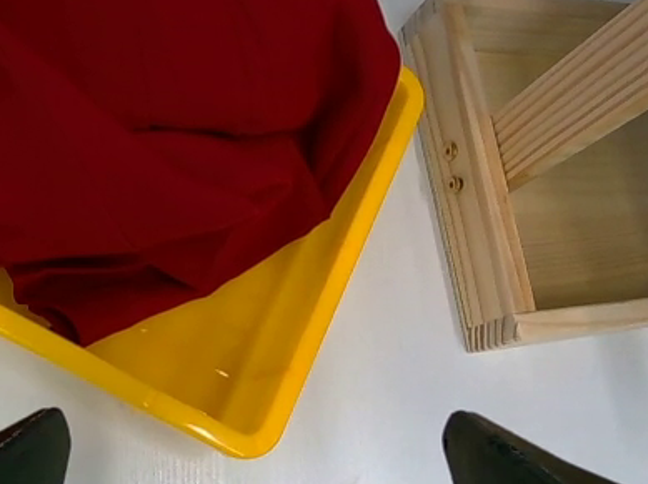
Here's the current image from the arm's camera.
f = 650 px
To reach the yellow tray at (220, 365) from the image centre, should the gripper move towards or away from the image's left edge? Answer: towards
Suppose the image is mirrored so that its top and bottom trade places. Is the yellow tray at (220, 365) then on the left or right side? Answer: left
